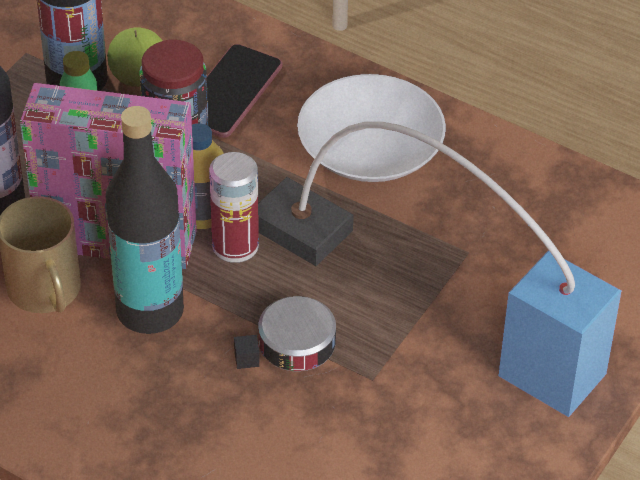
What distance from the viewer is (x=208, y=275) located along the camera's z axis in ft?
7.850

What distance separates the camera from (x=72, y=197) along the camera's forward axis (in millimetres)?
2339

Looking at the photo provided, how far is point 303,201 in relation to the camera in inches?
94.56

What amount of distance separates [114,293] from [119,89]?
1.181 ft

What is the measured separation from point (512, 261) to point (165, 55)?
1.518 ft

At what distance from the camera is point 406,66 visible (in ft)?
12.869

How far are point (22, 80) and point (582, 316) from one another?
818 mm

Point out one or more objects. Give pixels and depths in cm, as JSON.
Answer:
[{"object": "bottle", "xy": [144, 233], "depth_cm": 221.2}, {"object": "cube", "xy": [246, 351], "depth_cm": 228.8}]

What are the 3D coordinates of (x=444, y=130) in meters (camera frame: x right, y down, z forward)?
(0.147, -0.130, 2.495)

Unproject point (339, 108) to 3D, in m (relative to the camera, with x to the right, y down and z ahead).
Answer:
(0.024, -0.159, 2.554)

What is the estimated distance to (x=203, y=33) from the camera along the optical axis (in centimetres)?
266.4

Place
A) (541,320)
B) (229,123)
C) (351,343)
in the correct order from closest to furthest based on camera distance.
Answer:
(541,320) → (351,343) → (229,123)

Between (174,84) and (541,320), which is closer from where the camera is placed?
(541,320)

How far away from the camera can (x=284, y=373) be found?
2.300m

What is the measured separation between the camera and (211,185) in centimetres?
232.9

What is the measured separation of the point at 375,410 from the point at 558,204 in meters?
0.377

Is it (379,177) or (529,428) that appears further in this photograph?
(379,177)

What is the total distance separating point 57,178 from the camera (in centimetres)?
231.9
